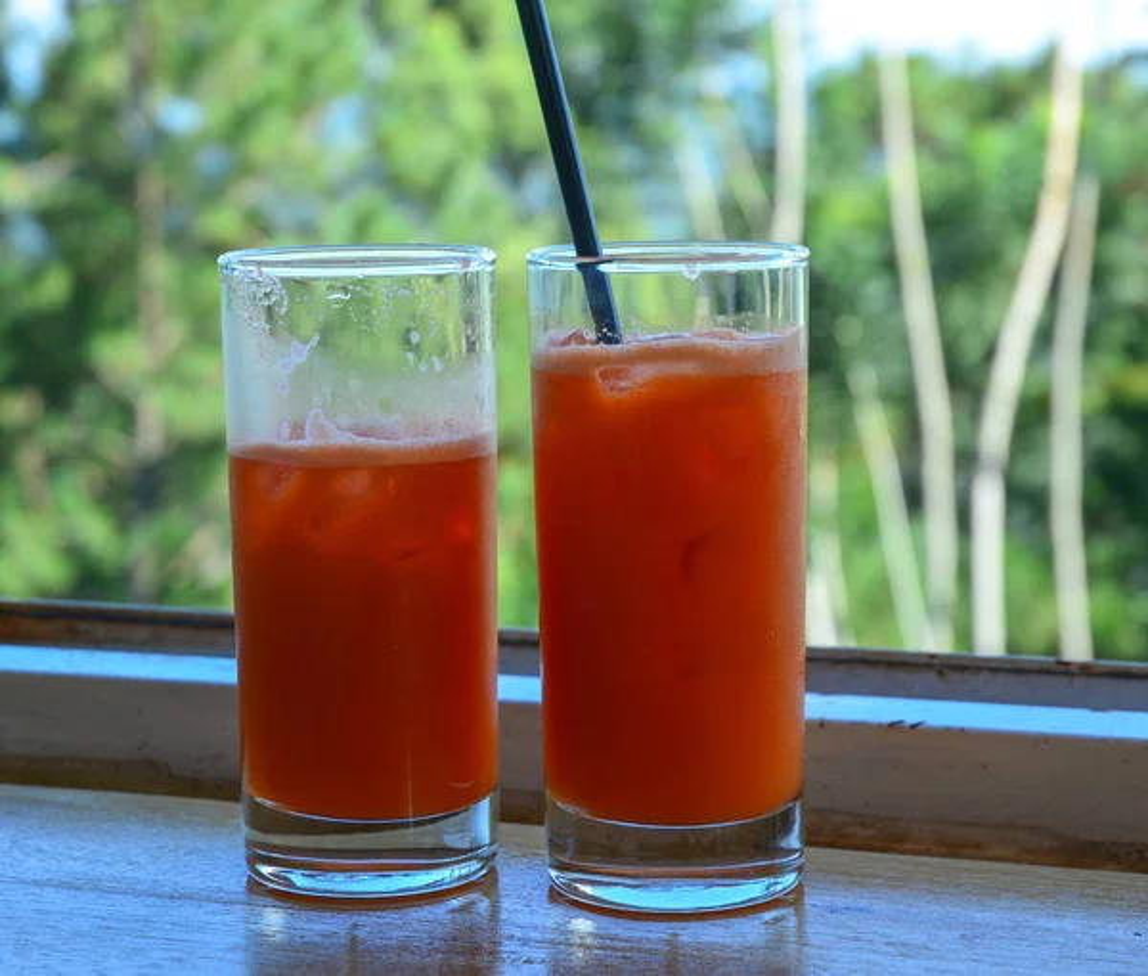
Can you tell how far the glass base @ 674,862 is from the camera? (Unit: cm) 55.6 centimetres
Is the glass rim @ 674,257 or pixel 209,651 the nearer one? The glass rim @ 674,257
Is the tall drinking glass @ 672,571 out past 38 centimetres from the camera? Yep
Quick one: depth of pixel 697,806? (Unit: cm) 55.3 centimetres
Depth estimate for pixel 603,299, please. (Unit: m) 0.554 metres
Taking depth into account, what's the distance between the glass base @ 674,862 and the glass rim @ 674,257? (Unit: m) 0.137 metres
